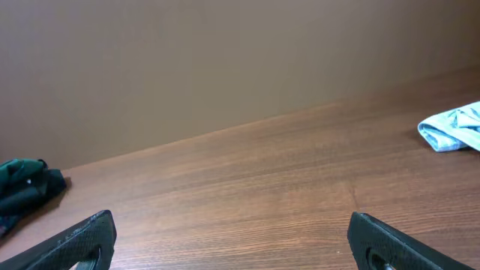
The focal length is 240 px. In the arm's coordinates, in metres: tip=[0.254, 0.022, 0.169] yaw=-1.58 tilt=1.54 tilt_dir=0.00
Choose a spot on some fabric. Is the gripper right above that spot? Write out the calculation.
Fabric: pixel (448, 130)
Going straight down, the gripper lands: below the picture
Error right in the picture ~ 0.255 m
Error up in the picture ~ 0.231 m
Picture right, in the arm's axes = (cos(yaw), sin(yaw)) = (cos(-1.58), sin(-1.58)) = (-0.009, -1.000)
Picture up, in the arm's axes = (-sin(yaw), cos(yaw)) = (1.000, -0.009)
Move = error right * picture right + error up * picture up = 0.255 * (-0.009, -1.000) + 0.231 * (1.000, -0.009) = (0.229, -0.257) m
Goal = tip + move = (0.254, 0.022) + (0.229, -0.257) = (0.483, -0.235) m
Length of the move = sqrt(0.229**2 + (-0.257)**2) = 0.344 m
Lined up (within 0.02 m)? 0.344 >= 0.02, so no
